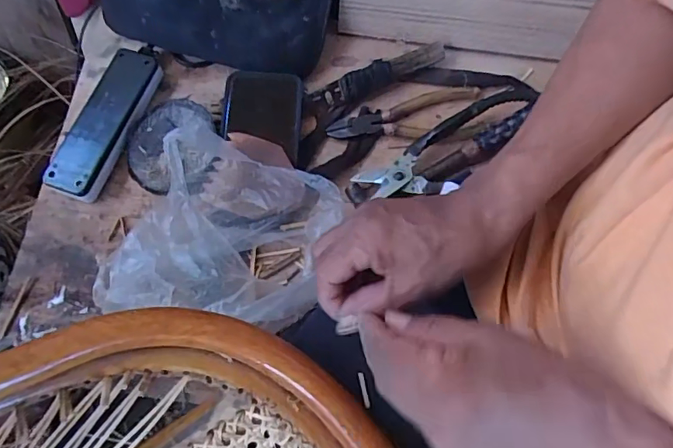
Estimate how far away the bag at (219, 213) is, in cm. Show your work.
Edges: (197, 121), (110, 313)
Physical span parallel to the image plane ≈ 18.5 cm
Span in pixels = √((197 - 110)² + (313 - 121)²) = 211 px
Focal length ≈ 500 px
Depth = focal length · physical span / span in pixels = 500 · 18.5 / 211 = 43.8 cm
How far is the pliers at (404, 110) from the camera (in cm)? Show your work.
Edges: (326, 135), (481, 90)
Physical span parallel to the image plane ≈ 17.1 cm
Span in pixels = √((481 - 326)² + (135 - 90)²) = 161 px
Depth = focal length · physical span / span in pixels = 500 · 17.1 / 161 = 53.1 cm
